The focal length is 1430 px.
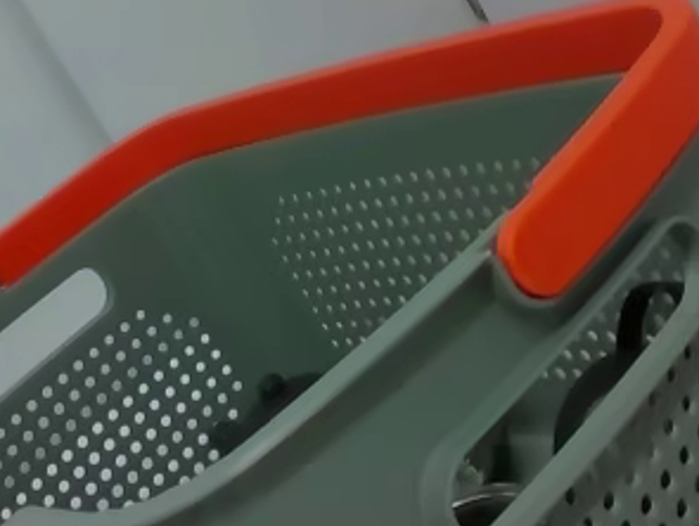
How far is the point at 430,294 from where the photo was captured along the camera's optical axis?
34.7 cm

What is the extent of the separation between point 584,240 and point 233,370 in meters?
0.348

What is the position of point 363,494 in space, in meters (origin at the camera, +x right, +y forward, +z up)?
(0.003, 0.344, -0.054)

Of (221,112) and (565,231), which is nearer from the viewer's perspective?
(565,231)

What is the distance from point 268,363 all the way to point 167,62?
21.0 centimetres

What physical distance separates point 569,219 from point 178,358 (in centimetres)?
34.8

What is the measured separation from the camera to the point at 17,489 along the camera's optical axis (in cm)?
63.9

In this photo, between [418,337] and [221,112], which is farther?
[221,112]

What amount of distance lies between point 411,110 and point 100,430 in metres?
0.219

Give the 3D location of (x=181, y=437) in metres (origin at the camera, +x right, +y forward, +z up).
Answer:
(-0.080, 0.681, -0.082)

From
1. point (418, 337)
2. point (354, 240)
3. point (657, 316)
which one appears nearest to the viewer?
point (418, 337)

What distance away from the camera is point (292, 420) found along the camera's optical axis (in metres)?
0.327

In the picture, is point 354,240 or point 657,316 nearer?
point 657,316

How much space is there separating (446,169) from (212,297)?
168 mm

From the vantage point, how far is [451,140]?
1.817 feet

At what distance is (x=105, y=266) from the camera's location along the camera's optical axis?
664 millimetres

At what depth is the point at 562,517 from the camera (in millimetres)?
383

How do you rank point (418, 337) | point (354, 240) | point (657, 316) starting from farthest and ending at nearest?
point (354, 240) → point (657, 316) → point (418, 337)

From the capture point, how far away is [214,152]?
65.6 cm

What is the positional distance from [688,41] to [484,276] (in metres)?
0.103

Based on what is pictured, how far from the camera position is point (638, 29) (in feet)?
1.487

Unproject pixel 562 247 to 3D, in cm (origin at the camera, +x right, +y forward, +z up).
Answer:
(5.3, 36.6, 0.4)

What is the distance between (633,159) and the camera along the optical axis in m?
0.387
